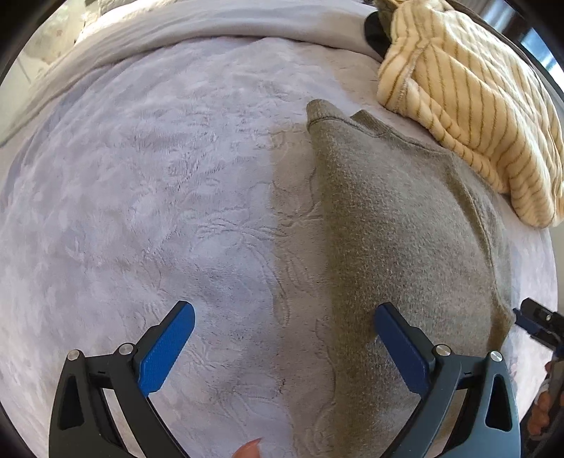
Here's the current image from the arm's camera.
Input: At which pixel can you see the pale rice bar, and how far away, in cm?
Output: I don't see the pale rice bar anywhere in the frame.
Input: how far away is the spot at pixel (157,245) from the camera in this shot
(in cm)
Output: Roughly 14.1 cm from the viewpoint.
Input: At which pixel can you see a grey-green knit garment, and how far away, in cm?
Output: (405,229), 13.0 cm
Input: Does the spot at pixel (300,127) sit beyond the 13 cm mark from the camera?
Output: Yep.
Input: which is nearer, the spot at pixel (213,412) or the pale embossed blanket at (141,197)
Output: The spot at pixel (213,412), I think.
